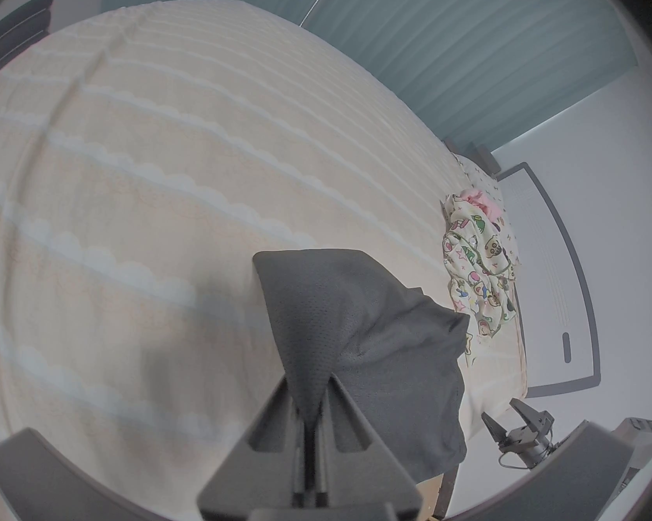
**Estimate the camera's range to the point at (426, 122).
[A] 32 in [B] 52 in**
B

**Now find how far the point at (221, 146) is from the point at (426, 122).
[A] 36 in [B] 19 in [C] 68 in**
C

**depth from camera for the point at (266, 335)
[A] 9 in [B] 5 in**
B

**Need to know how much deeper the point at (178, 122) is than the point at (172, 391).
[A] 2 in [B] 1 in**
A

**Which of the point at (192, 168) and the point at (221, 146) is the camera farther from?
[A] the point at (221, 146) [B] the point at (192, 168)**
A

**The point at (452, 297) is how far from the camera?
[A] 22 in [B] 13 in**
B

